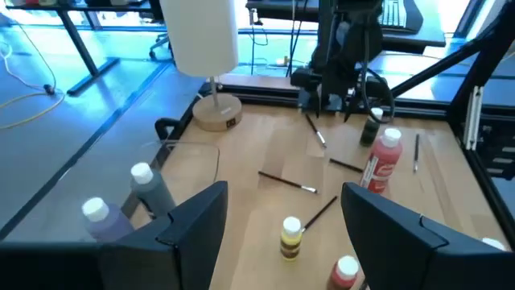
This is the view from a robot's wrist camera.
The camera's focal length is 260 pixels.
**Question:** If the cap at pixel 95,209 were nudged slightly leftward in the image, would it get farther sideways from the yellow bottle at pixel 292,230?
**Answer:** yes

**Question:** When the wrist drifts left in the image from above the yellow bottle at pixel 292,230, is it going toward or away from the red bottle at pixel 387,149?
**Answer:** away from

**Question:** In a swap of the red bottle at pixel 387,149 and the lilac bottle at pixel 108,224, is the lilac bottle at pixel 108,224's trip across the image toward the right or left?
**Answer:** right

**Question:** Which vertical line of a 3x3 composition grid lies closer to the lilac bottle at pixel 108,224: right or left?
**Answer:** left

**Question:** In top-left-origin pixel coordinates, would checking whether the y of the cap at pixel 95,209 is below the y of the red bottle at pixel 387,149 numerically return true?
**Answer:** no

